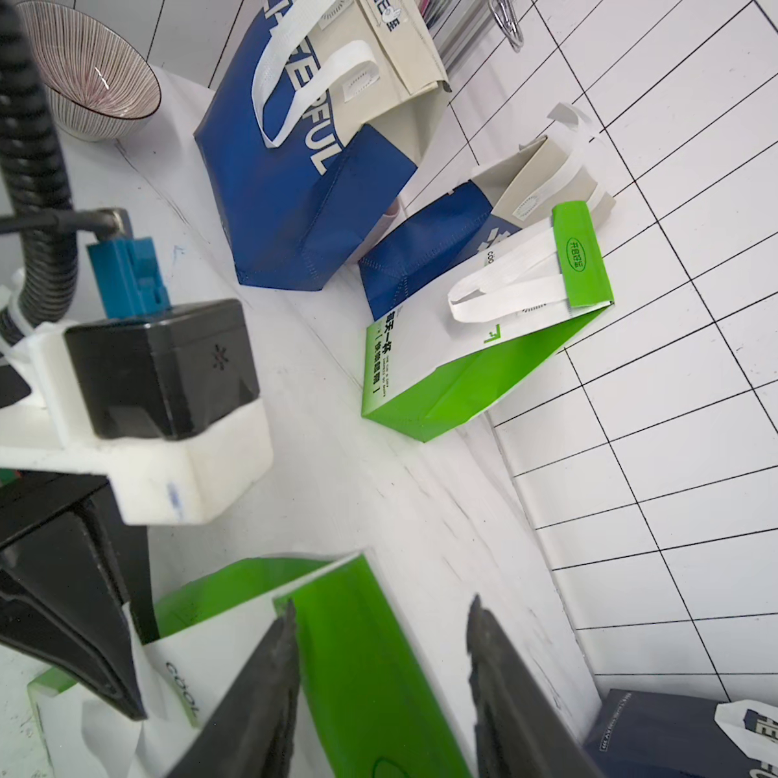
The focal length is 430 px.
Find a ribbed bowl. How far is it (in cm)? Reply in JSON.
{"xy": [102, 87], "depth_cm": 41.6}
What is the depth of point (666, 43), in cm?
51.1
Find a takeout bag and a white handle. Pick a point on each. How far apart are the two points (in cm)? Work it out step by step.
Takeout bag: at (331, 98), depth ≈ 35.0 cm
White handle: at (353, 60), depth ≈ 33.7 cm
Gap in the image plane ≈ 2.7 cm
Depth gap = 35.0 − 33.7 = 1.3 cm
Distance = √(gap in the image plane² + depth gap²) = √(2.7² + 1.3²) = 3.0 cm
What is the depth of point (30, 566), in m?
0.130
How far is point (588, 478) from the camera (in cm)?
60.4
